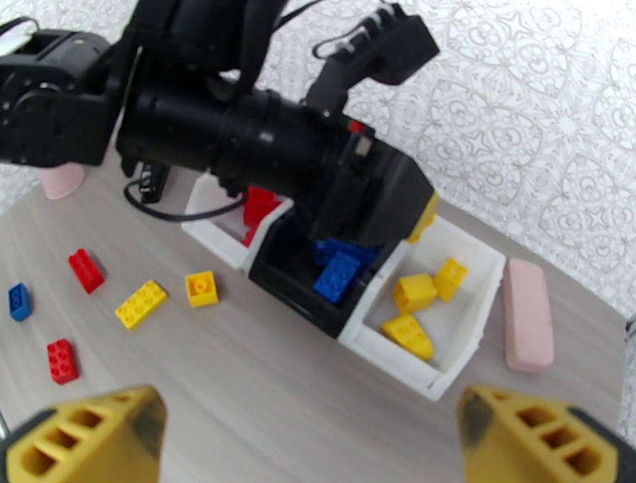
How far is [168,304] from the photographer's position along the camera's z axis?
36.3 cm

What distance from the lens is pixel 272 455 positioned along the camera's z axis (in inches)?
10.42

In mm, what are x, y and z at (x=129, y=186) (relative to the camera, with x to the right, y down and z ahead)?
(-315, -93, 492)

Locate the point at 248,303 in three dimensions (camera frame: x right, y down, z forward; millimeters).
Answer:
(-80, 71, 376)

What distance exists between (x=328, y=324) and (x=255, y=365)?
3.45 inches

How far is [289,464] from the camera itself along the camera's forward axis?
0.260 m

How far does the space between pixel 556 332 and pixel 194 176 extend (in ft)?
2.034

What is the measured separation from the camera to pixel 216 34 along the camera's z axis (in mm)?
116

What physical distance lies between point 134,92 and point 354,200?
12.7 cm

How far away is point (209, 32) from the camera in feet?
0.375

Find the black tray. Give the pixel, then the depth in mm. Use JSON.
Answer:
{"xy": [290, 296], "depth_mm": 347}

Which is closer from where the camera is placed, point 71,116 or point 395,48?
point 71,116

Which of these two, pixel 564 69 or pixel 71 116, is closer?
pixel 71 116

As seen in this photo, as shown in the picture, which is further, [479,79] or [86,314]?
[479,79]

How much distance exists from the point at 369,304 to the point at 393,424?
0.422 feet

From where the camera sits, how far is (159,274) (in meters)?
0.390

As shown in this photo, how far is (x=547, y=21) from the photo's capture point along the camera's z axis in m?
0.282

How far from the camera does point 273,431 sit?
0.282 metres
